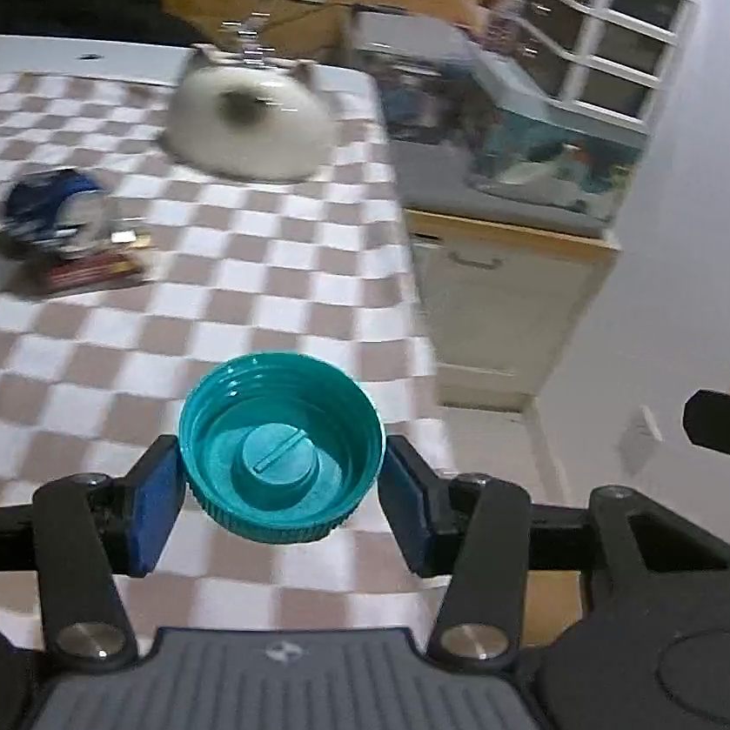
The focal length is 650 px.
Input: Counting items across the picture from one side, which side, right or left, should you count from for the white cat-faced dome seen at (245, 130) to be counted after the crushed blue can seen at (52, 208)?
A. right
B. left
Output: B
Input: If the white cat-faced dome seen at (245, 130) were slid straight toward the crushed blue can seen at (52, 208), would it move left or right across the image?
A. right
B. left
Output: B
